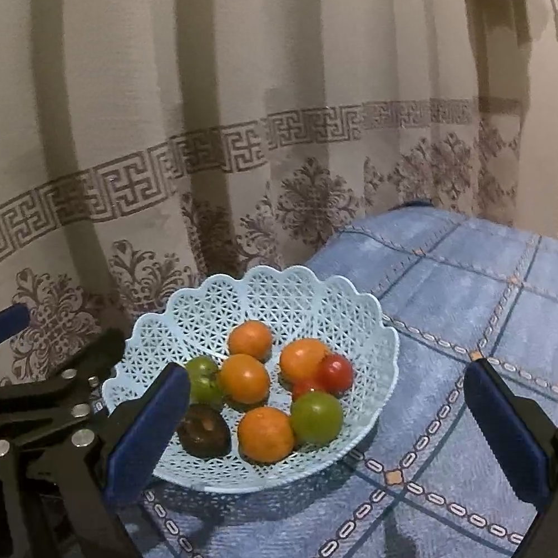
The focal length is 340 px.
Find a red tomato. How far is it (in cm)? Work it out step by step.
Pixel: (334, 375)
Edge pixels: (322, 359), (348, 388)
Apparent size = √((348 − 322)² + (388 − 359)²) = 39 px
Physical size ≈ 2.8 cm
Depth = focal length × physical size / apparent size = 340 × 2.8 / 39 = 24.4 cm
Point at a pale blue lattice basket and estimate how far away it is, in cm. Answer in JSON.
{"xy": [297, 304], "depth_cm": 31.4}
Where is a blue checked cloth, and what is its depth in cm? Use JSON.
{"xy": [405, 531], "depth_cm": 15.4}
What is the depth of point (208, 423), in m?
0.21
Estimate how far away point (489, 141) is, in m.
0.93
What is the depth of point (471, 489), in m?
0.17
